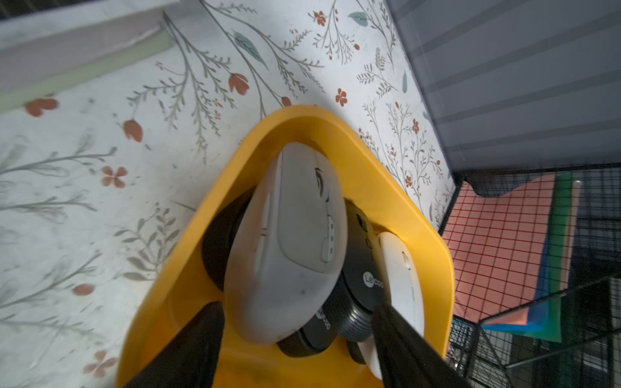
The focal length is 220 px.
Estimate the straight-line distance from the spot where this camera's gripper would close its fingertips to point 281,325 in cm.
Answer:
1.5

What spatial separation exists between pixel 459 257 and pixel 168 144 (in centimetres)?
36.5

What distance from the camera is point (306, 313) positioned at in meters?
0.107

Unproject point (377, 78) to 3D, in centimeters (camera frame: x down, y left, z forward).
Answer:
(-12.4, -9.2, 26.0)

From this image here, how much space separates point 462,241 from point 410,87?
0.220m

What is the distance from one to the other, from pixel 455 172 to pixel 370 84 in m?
0.267

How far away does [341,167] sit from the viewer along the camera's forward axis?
15.3 centimetres

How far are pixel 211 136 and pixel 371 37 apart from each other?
0.222m

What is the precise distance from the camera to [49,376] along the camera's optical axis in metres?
0.104

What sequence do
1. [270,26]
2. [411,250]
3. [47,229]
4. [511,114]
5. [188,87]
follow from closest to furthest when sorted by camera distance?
1. [47,229]
2. [188,87]
3. [270,26]
4. [411,250]
5. [511,114]

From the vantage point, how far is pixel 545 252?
0.246m

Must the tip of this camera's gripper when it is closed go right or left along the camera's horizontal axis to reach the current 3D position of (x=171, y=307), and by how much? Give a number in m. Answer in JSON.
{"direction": "left", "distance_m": 0.077}

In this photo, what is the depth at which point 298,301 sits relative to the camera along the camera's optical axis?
10.2cm

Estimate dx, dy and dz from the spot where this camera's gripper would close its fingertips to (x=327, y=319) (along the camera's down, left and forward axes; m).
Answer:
(0.033, -0.018, 0.056)

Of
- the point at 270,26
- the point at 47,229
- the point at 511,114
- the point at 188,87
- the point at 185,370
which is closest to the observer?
the point at 185,370

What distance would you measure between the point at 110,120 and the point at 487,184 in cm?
49.1

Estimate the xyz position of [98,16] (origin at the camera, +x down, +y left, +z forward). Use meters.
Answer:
(-0.063, 0.079, 0.085)

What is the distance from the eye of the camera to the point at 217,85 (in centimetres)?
15.3

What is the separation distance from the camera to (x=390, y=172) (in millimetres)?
269

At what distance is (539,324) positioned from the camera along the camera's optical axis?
0.687 feet

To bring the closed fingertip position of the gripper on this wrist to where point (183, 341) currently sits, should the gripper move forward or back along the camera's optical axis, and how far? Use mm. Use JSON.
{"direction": "back", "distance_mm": 25}

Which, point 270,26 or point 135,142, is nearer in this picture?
point 135,142

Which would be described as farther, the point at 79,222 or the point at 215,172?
the point at 215,172

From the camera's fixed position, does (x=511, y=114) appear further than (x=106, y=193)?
Yes

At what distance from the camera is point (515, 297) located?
0.764 feet

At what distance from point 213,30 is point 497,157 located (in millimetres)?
423

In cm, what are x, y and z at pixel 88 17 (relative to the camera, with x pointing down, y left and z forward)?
(-6.2, 8.1, 8.3)
